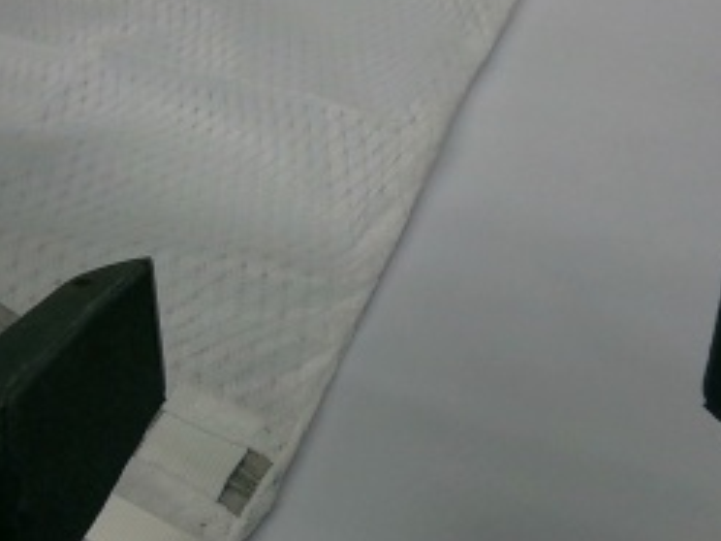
- pixel (440, 452) depth value: 152 mm
- pixel (582, 47) depth value: 247 mm
- pixel (300, 143) depth value: 215 mm
- pixel (39, 79) depth value: 241 mm
